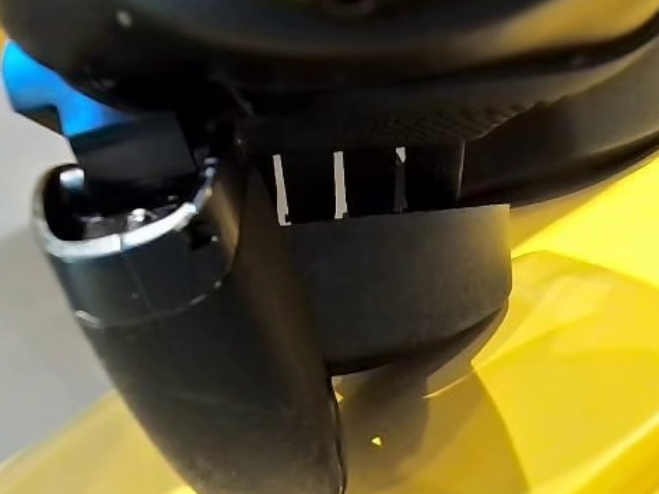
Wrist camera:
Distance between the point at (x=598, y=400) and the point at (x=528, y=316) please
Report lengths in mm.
Approximately 30 mm.
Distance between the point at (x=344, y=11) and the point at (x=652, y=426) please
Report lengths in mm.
Approximately 91 mm.
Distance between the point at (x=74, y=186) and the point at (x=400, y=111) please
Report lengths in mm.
Approximately 47 mm.
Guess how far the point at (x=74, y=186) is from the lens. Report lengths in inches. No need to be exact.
Approximately 2 in.
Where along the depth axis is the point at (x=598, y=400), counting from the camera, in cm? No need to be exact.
Approximately 9 cm.
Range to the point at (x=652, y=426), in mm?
Approximately 80 mm.
